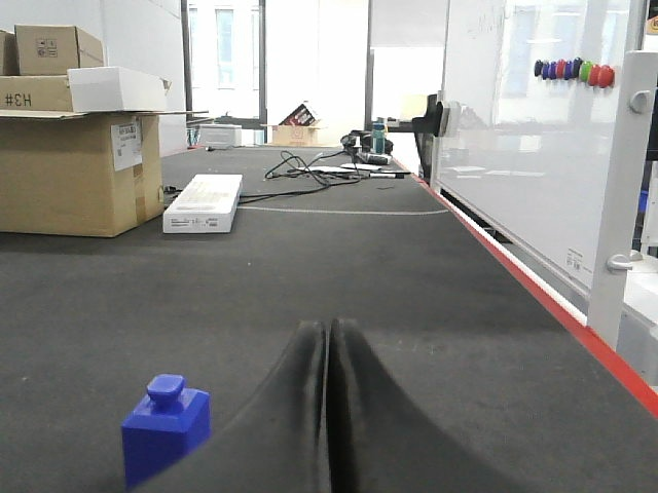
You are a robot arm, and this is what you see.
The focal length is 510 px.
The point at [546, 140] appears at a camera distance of 846 mm.
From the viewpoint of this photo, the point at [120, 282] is 776 mm away.
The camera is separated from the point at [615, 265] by 626 mm.
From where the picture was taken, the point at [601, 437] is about 437 mm away.
